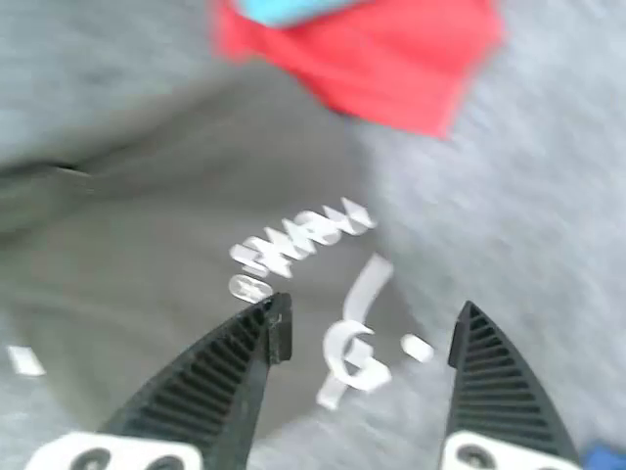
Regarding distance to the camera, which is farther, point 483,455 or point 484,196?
point 484,196

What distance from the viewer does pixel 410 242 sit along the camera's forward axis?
217 millimetres

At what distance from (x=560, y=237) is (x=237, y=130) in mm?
170

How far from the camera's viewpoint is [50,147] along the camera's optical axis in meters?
0.19

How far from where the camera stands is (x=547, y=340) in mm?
237

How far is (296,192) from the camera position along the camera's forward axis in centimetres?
20.6

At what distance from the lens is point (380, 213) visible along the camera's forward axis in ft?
0.70

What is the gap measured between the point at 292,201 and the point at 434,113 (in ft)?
0.25

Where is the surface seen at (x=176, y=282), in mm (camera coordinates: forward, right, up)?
(208, -69, -22)

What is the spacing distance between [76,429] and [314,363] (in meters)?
0.12

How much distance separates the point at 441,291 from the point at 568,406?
0.10 metres

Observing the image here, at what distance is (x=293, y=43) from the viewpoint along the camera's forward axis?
18.8 cm

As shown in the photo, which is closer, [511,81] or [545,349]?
[511,81]

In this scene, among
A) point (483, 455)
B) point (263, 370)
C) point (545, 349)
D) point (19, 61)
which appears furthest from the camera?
point (545, 349)

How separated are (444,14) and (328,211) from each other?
99 millimetres

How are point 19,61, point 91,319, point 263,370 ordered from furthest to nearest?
point 91,319 → point 19,61 → point 263,370

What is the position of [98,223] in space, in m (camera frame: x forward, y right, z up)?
(0.199, -0.100, 0.005)

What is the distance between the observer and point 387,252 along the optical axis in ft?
0.71

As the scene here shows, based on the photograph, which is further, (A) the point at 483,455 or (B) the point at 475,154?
(B) the point at 475,154

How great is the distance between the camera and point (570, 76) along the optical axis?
0.21 m

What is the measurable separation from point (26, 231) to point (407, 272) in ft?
0.58

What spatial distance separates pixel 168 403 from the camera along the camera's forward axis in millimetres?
87

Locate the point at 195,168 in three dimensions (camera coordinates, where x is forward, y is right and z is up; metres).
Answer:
(0.199, -0.057, 0.030)
